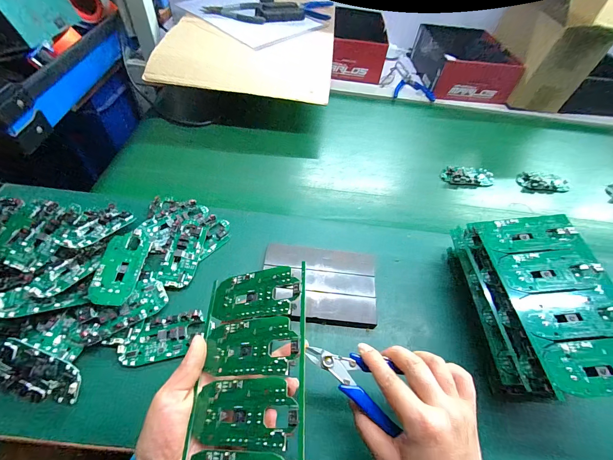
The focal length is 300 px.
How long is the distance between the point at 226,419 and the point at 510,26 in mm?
931

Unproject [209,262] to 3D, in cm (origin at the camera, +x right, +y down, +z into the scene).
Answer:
(-12.8, 4.3, 39.9)

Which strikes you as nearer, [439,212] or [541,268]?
[541,268]

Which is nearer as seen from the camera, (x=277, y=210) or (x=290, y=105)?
(x=277, y=210)

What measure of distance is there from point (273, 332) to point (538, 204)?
53.1 centimetres

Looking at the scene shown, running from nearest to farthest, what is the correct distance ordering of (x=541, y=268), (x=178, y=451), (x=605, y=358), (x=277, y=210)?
1. (x=178, y=451)
2. (x=605, y=358)
3. (x=541, y=268)
4. (x=277, y=210)

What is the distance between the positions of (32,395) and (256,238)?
0.925ft

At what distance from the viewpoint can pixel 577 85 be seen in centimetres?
63.8

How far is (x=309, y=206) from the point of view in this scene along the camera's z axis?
49.0cm

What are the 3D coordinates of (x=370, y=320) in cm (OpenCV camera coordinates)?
(7.8, 11.0, 36.9)

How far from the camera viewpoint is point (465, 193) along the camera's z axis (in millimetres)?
539

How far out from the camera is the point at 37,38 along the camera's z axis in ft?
1.70

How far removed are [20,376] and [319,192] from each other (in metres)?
0.42

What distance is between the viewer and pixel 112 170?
1.701ft

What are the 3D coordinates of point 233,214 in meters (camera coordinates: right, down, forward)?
(-0.110, -0.024, 0.457)

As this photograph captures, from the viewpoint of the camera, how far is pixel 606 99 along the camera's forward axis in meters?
0.73

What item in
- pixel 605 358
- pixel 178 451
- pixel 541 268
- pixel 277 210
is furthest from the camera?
pixel 277 210

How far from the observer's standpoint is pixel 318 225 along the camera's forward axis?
46.2 cm

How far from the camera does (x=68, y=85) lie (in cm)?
54.1

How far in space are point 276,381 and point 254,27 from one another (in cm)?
68.6

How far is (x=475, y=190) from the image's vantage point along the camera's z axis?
546mm

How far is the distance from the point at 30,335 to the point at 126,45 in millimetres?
633
